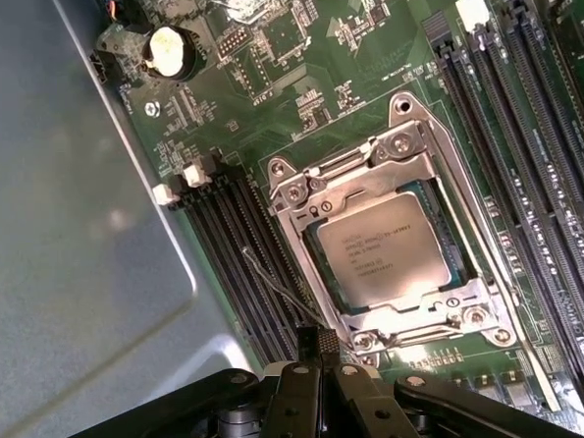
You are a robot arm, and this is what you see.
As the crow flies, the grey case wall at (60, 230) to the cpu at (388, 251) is 12.4 cm.
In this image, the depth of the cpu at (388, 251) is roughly 14.7 cm.
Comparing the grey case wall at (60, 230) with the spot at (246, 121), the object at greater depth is the spot at (246, 121).
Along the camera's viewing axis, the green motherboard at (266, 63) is 15.5 cm out.
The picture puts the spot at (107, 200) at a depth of 16.5 cm.
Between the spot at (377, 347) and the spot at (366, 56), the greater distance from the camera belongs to the spot at (377, 347).
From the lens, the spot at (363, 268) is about 15.3 cm away.
